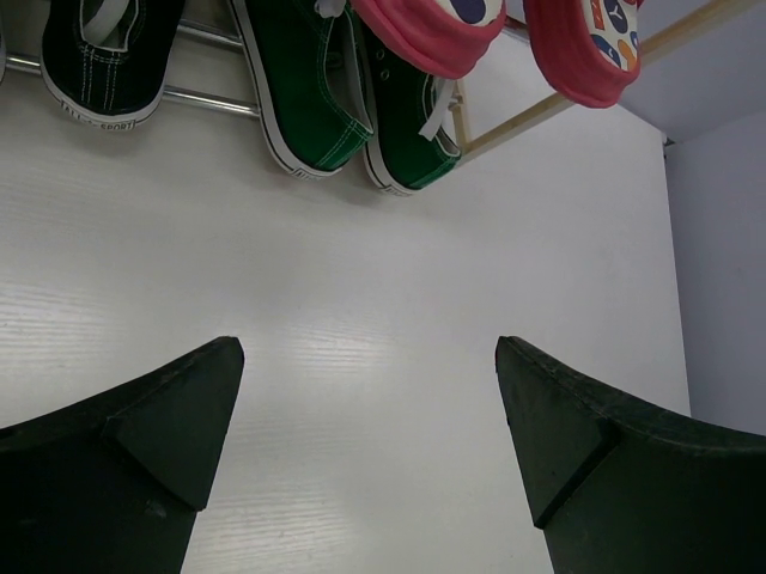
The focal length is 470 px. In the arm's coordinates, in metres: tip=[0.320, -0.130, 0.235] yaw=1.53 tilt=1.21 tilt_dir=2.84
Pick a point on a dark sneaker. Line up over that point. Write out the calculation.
Dark sneaker: pixel (103, 60)
Where the gripper would land: (202, 380)
Error right in the image ≈ -0.086 m
Error up in the image ≈ 0.152 m
Image right, in the arm's axes = (cos(yaw), sin(yaw)) = (cos(1.53), sin(1.53)) = (0.041, 0.999)
Image up, in the arm's axes = (-sin(yaw), cos(yaw)) = (-0.999, 0.041)
Move = error right × image right + error up × image up = -0.086 × (0.041, 0.999) + 0.152 × (-0.999, 0.041) = (-0.155, -0.080) m
New position = tip + move = (0.320, -0.130) + (-0.155, -0.080) = (0.165, -0.210) m
Distance to move = √((-0.155)² + (-0.080)²) = 0.174 m
Lined up to begin with (within 0.02 m)? 0.174 ≥ 0.02, so no
